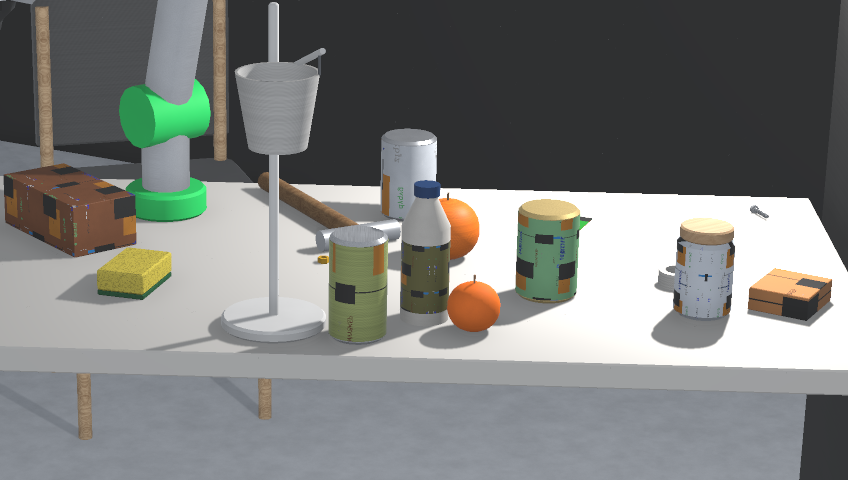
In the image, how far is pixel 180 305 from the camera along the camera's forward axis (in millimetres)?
2445

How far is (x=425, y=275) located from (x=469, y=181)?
10.872ft

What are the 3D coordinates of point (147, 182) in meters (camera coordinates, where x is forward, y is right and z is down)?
(2.757, -0.367, -0.076)

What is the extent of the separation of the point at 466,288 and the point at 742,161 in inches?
120.58

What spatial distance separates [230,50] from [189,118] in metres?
3.21

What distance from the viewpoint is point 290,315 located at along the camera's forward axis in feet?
7.81

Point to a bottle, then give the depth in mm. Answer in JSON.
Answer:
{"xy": [425, 259], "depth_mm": 2372}

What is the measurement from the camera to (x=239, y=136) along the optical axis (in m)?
5.97

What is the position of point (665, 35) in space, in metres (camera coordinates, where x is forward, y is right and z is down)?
(5.316, 0.618, -0.523)

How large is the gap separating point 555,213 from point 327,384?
7.126 ft

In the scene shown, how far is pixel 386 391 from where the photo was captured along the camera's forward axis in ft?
14.88

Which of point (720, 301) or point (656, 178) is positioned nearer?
point (720, 301)

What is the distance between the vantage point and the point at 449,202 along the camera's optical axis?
2604 millimetres

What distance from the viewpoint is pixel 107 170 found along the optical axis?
4.48 metres

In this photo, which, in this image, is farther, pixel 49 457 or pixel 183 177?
pixel 49 457

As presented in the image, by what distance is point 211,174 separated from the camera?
4.47 meters

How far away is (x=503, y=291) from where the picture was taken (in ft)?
8.26

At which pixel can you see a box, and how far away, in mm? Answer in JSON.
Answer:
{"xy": [790, 294], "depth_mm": 2446}
